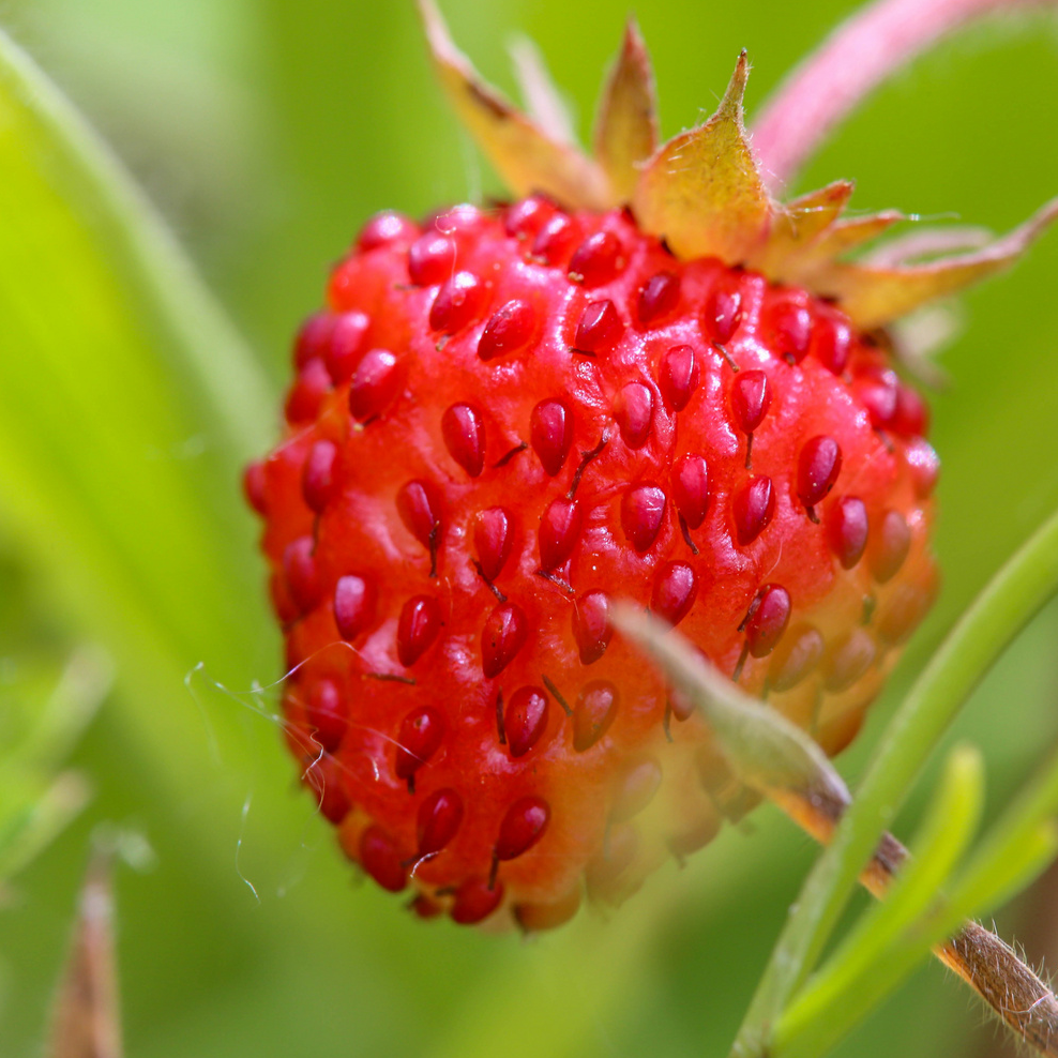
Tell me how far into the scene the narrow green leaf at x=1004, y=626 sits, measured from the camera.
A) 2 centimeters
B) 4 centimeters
B) 4 centimeters
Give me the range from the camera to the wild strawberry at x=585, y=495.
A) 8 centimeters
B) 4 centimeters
B) 4 centimeters
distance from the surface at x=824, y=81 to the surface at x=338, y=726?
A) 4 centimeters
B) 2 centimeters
B) 2 centimeters
